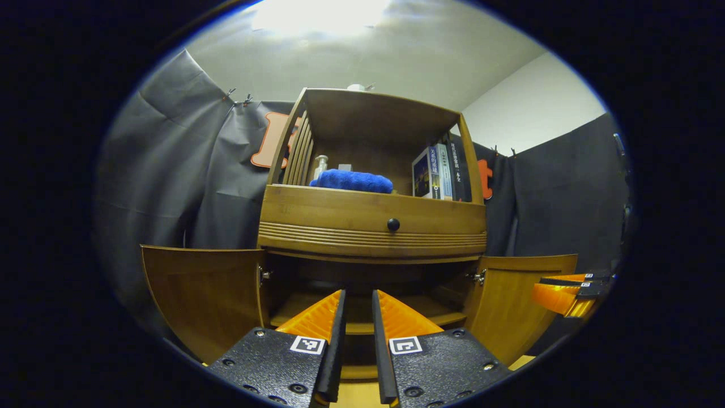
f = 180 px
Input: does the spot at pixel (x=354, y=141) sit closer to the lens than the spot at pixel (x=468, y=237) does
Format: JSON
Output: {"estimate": false}
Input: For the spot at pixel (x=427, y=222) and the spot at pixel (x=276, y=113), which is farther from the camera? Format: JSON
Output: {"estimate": "spot at pixel (x=276, y=113)"}
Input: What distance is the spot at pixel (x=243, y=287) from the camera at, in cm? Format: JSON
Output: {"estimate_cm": 24.6}
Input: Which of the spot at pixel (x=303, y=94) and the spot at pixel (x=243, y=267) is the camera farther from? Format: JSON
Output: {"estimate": "spot at pixel (x=303, y=94)"}
